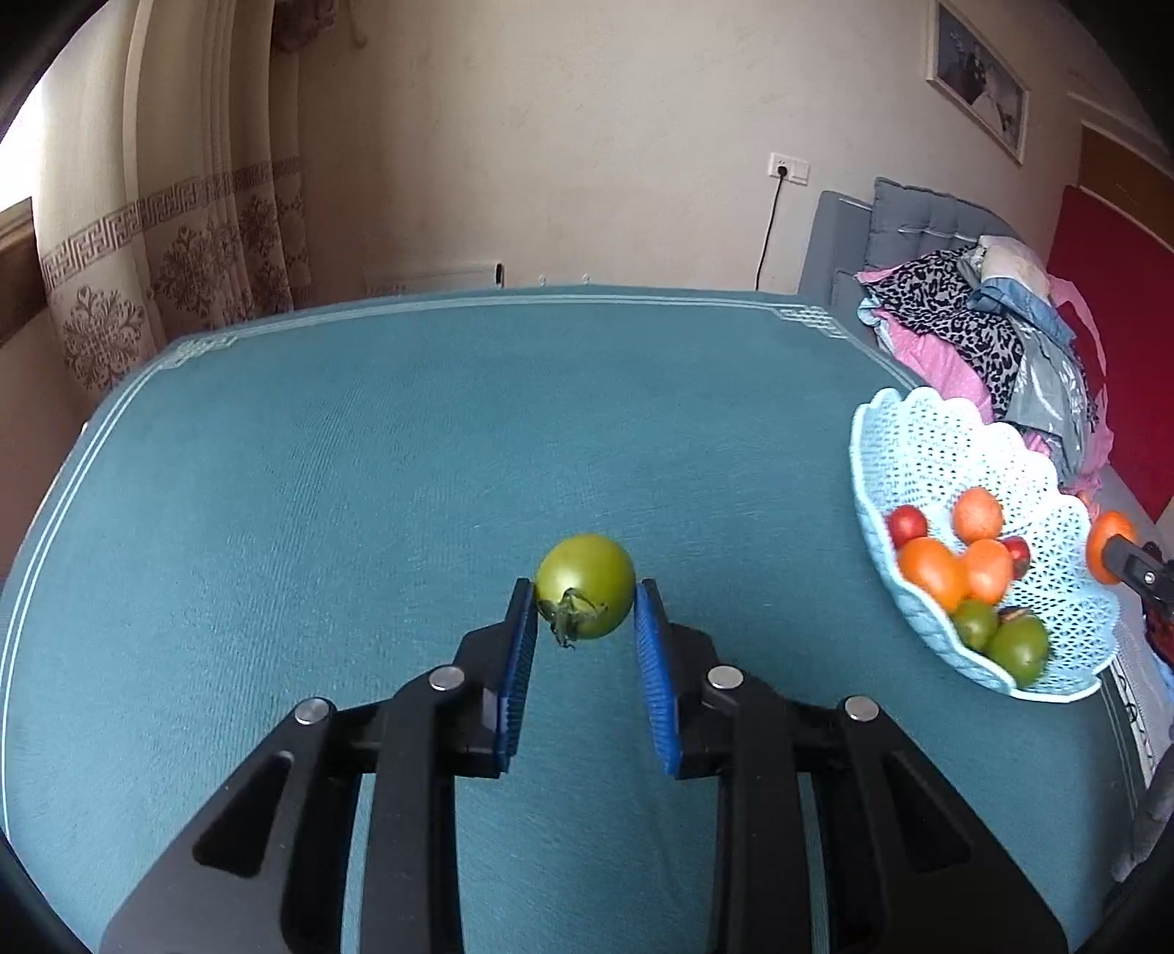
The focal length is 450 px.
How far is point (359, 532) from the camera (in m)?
0.189
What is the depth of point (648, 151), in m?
1.087
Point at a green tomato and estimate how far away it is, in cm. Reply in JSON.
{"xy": [585, 585], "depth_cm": 11.2}
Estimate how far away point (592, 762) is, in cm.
13.2
